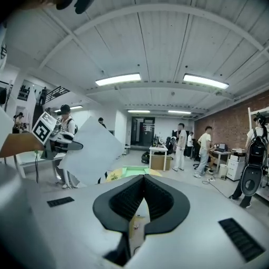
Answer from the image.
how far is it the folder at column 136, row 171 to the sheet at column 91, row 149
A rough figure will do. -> It comes to 76 cm.
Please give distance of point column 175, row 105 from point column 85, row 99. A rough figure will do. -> roughly 480 cm
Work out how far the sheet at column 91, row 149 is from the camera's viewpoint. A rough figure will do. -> The sheet at column 91, row 149 sits about 33 cm away.
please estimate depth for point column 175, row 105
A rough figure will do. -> About 362 cm from the camera.
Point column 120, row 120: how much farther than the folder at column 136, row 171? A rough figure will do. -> Point column 120, row 120 is 341 cm farther back.
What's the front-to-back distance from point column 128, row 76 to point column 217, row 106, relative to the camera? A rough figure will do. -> 75 cm farther.
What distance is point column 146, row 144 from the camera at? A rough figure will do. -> 522 cm or so.
